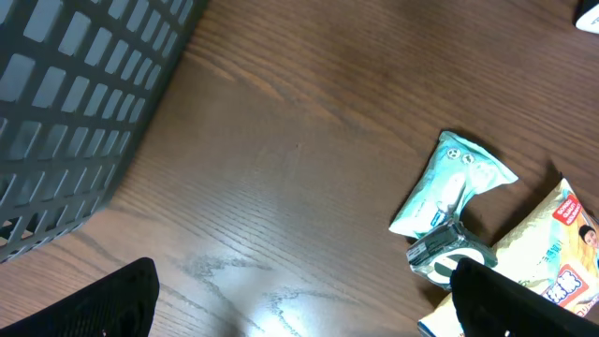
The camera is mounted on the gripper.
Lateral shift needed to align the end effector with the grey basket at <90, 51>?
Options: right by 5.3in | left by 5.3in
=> left by 5.3in
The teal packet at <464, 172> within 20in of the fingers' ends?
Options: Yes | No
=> Yes
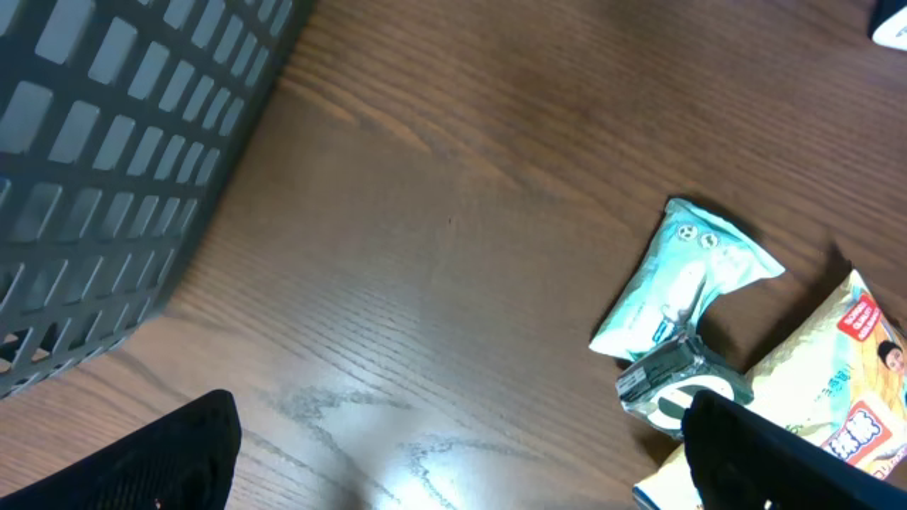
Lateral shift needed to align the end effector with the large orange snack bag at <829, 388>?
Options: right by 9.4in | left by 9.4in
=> right by 9.4in
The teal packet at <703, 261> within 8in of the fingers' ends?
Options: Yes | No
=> No
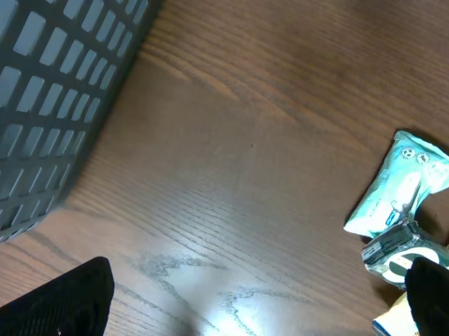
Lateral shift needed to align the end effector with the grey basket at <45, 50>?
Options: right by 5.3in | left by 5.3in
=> left by 5.3in
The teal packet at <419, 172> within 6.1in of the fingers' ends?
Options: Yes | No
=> No
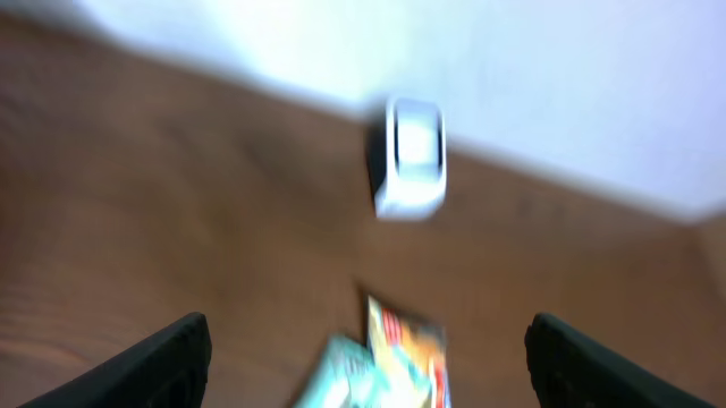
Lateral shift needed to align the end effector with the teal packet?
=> Left by 0.6in.
